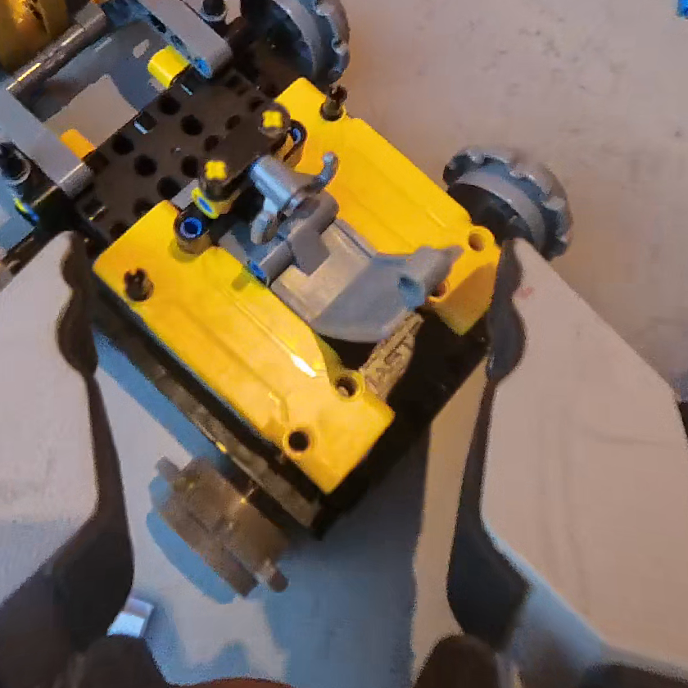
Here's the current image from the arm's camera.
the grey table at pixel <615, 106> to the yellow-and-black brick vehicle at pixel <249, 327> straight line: 16 centimeters
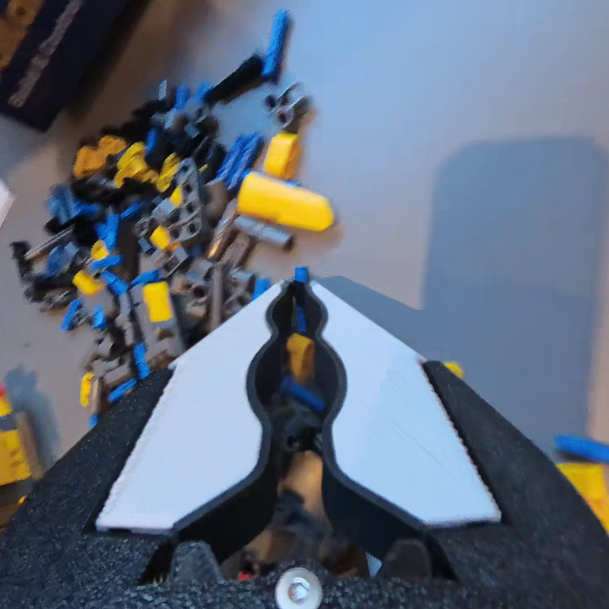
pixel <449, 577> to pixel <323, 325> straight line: 7 centimeters
